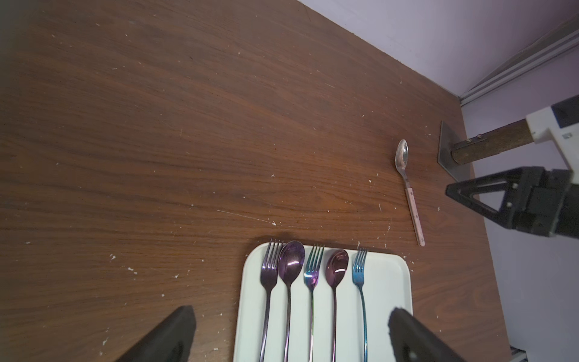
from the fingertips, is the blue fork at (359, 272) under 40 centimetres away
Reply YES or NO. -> YES.
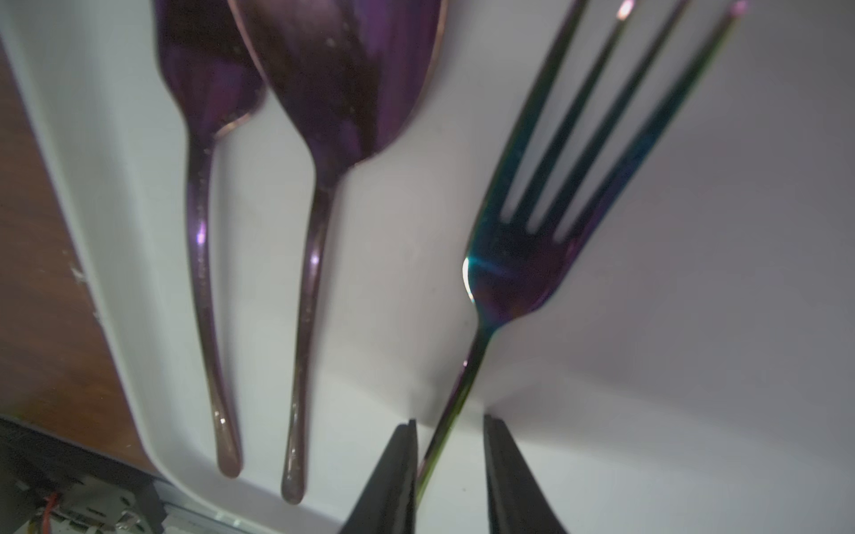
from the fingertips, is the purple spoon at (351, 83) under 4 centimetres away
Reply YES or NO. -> NO.
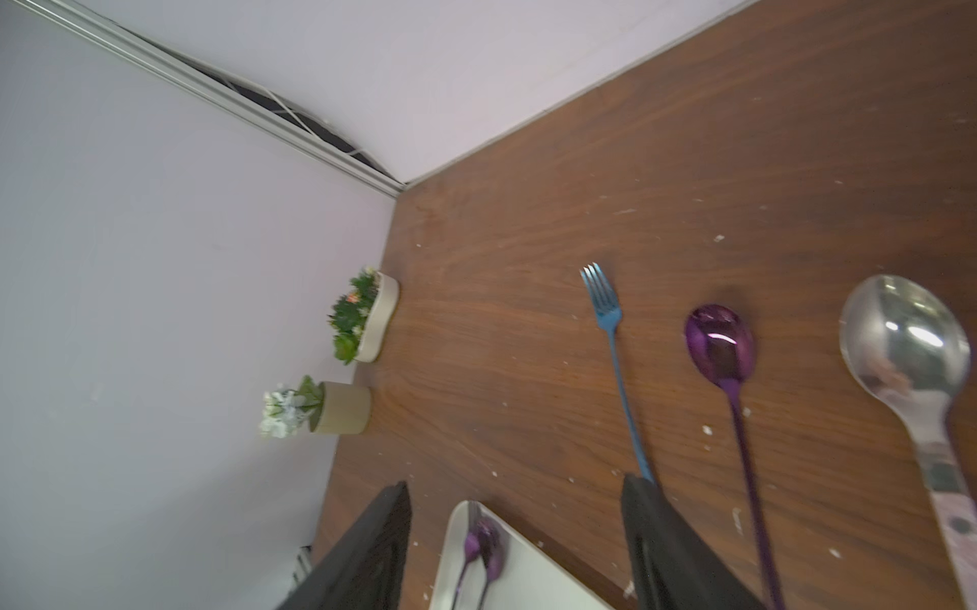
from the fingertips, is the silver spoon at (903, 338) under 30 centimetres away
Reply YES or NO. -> YES.
